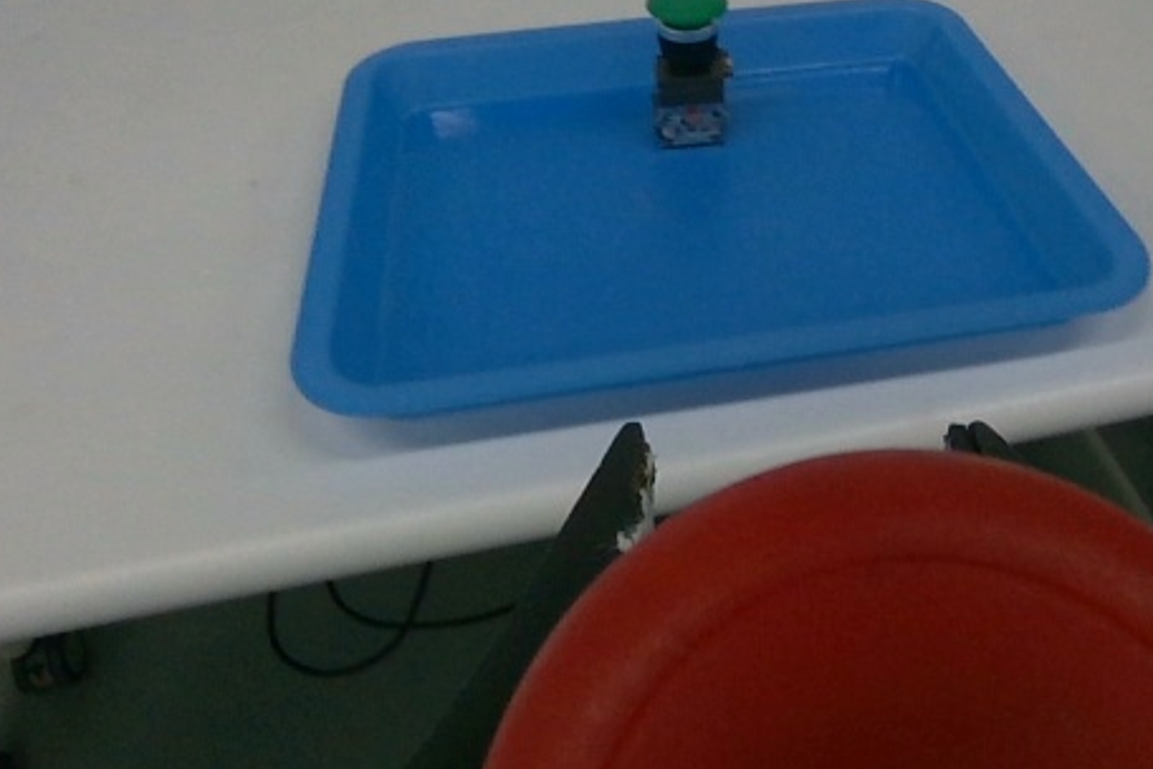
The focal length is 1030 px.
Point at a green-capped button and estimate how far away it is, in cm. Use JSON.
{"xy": [683, 6], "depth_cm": 47.0}
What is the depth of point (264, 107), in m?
0.55
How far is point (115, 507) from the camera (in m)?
0.35
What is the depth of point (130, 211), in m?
0.48
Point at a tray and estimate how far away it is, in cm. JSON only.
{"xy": [517, 246], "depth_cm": 44.8}
